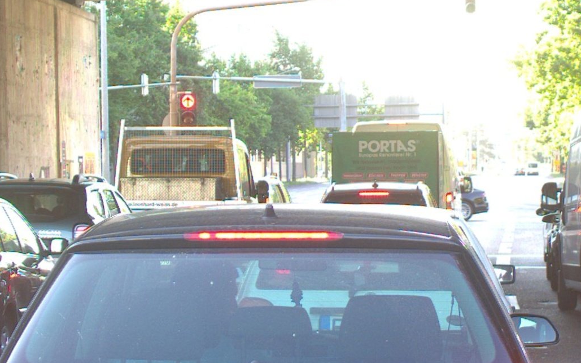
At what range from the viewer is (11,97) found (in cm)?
3075

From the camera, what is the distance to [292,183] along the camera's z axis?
37826 millimetres

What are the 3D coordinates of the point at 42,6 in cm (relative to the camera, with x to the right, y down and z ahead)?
(-415, -291, 3254)

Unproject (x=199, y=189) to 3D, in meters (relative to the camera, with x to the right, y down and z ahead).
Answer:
(-1.34, 0.12, 28.35)

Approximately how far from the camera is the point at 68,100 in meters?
34.4

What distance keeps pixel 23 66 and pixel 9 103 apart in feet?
2.44

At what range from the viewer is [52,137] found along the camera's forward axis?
109ft

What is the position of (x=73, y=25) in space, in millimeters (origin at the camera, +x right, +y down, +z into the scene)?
(-3911, -2789, 34936)

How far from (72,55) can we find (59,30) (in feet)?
3.47

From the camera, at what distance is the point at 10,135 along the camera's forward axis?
30.8 meters

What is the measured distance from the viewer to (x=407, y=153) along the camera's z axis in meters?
28.9

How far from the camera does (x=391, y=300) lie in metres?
4.80

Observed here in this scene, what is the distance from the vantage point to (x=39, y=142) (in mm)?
32184

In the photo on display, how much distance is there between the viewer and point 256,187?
29.2 m
